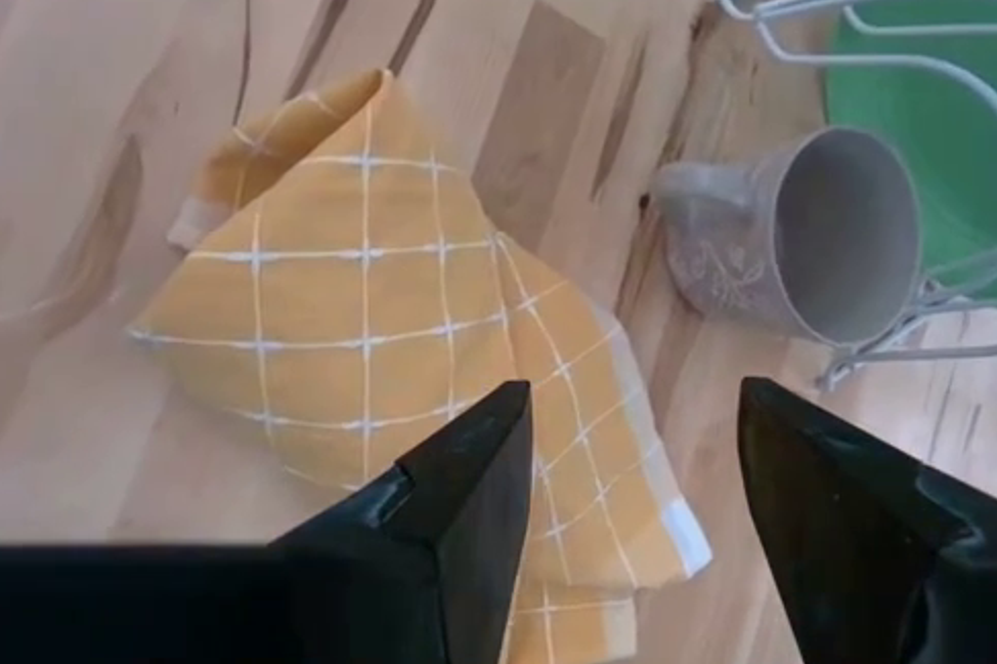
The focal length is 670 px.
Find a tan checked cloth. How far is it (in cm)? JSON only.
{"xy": [396, 326], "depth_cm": 23.6}
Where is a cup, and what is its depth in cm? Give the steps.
Pixel: (824, 234)
Endpoints: (673, 277), (920, 219)
Size in the image = sqrt((920 - 673)^2 + (277 - 219)^2) = 254 px
Physical size: about 12.5 cm
Depth = focal length * physical size / size in the image = 670 * 12.5 / 254 = 33.0 cm
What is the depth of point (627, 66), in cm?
36.0
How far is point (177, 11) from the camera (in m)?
0.262
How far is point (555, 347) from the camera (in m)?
0.308
